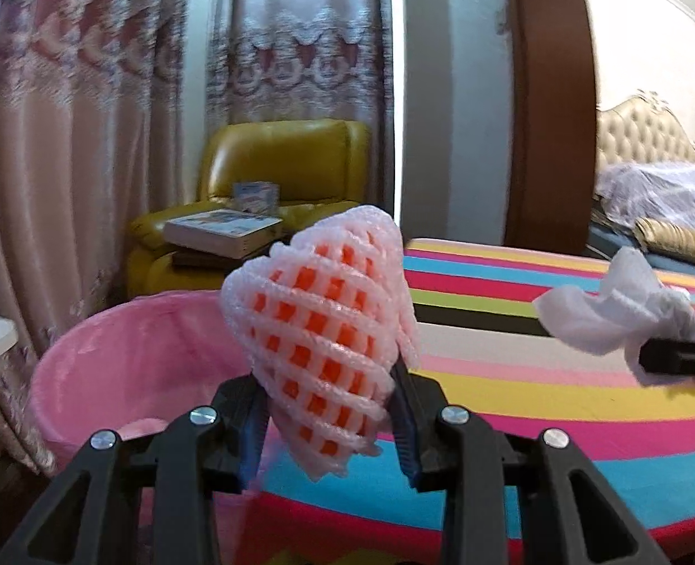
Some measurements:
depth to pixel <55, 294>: 80 cm
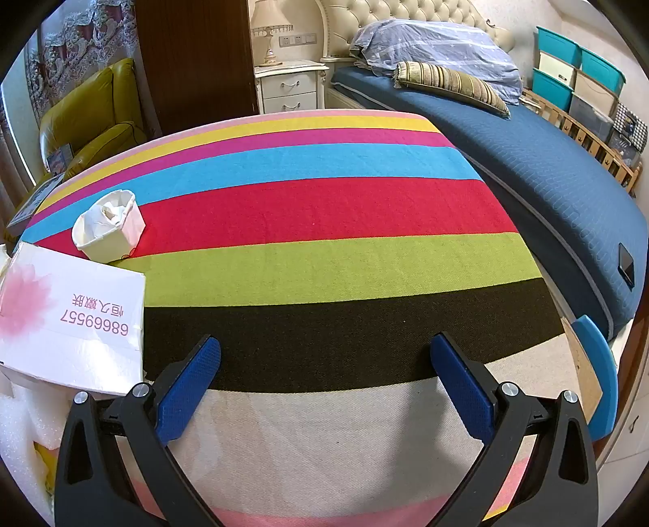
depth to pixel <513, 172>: 52 cm
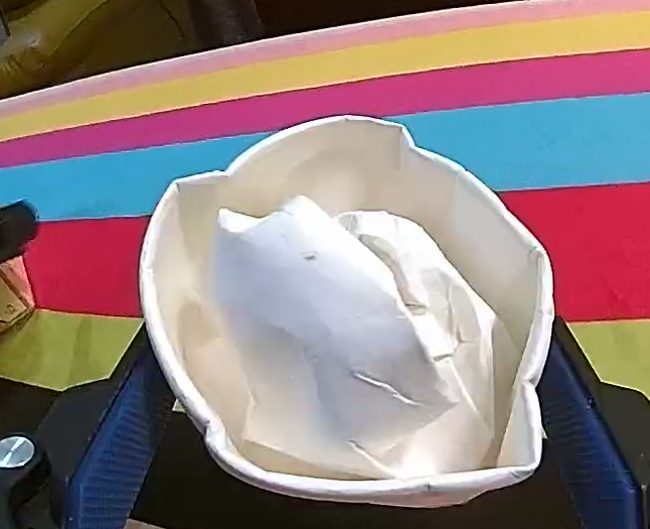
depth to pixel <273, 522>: 18 cm
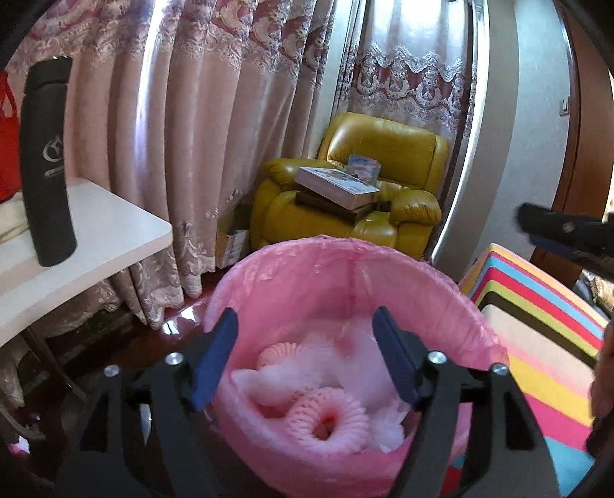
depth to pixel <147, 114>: 50 cm
